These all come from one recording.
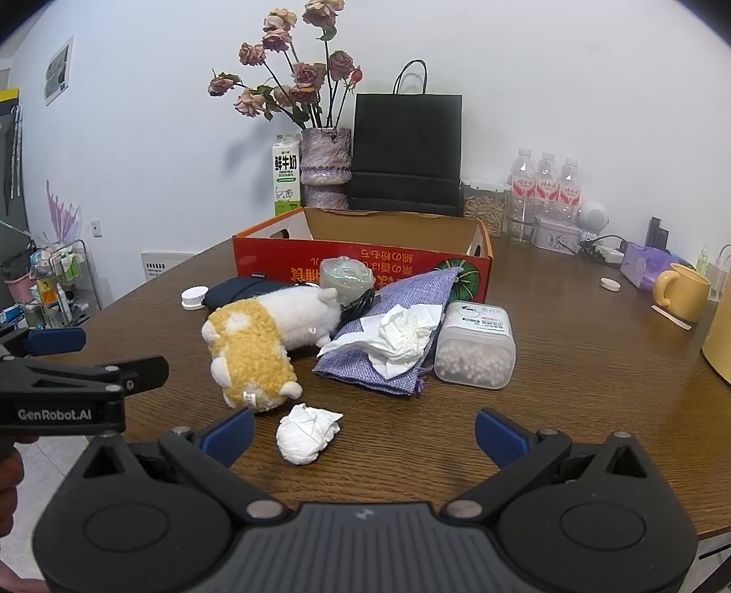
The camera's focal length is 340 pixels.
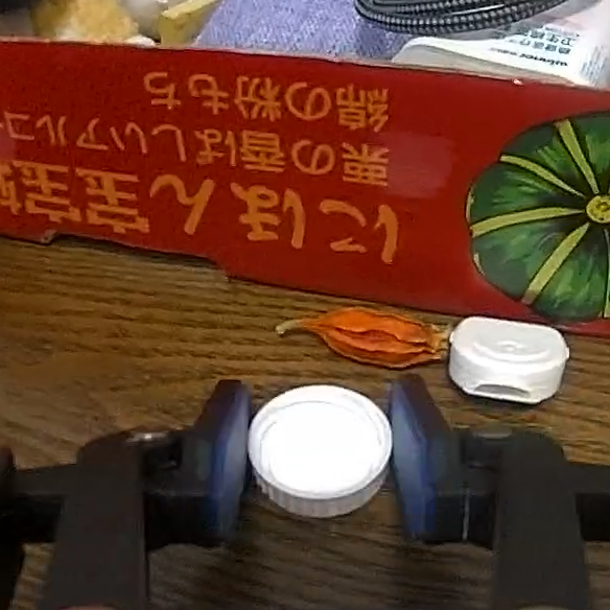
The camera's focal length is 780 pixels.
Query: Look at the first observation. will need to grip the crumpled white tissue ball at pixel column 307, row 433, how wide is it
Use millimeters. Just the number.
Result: 35
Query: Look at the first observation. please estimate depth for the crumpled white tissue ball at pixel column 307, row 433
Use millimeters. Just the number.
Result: 207
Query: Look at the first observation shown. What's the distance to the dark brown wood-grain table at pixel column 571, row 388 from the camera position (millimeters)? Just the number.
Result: 274
